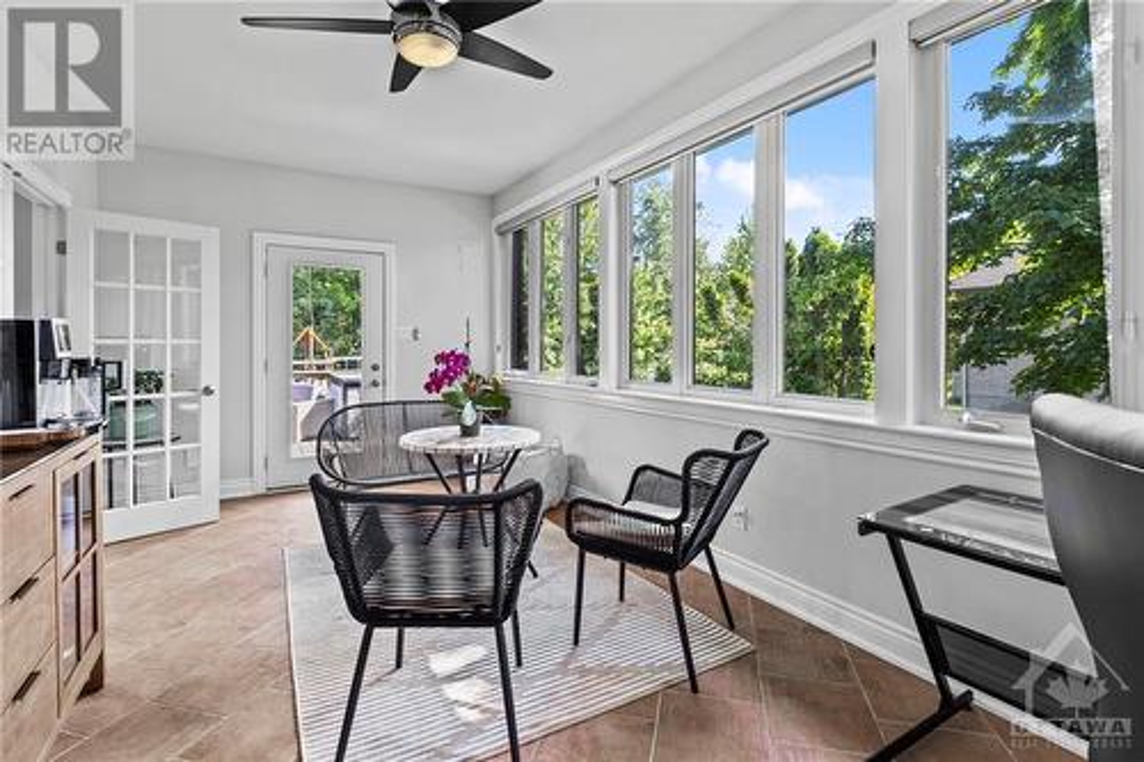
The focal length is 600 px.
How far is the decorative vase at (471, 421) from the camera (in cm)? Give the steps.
Endpoints: (471, 400), (469, 437)
True size: about 18.3 cm
Apparent size = sqrt((471 - 469)^2 + (437 - 400)^2) = 37 px
Distance = focal length * true size / apparent size = 600 * 18.3 / 37 = 296.8 cm
